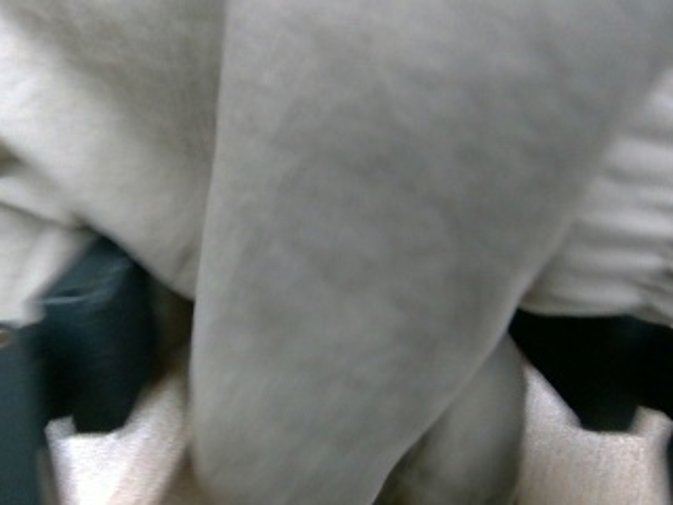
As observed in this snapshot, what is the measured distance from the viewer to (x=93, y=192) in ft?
0.235

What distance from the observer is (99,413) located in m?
0.069

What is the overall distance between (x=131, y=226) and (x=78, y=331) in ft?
0.062

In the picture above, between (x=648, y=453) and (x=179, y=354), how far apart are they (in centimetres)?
8.7

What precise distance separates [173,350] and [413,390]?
4.7cm

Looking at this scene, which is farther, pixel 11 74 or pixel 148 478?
pixel 148 478

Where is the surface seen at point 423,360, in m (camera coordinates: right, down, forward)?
(0.012, 0.015, 0.063)

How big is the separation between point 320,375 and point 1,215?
0.065 meters

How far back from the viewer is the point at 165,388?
0.082 meters

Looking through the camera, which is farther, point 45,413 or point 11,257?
point 11,257

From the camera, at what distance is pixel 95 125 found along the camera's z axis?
0.227 ft

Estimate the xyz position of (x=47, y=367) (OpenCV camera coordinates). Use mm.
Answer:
(-45, 18, 67)

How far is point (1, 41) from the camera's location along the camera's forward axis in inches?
2.49

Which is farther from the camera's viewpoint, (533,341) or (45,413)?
(533,341)

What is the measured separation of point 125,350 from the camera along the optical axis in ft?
0.235

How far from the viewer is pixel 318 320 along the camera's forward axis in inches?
2.48

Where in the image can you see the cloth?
[362, 211]

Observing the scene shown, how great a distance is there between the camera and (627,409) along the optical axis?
2.96 inches
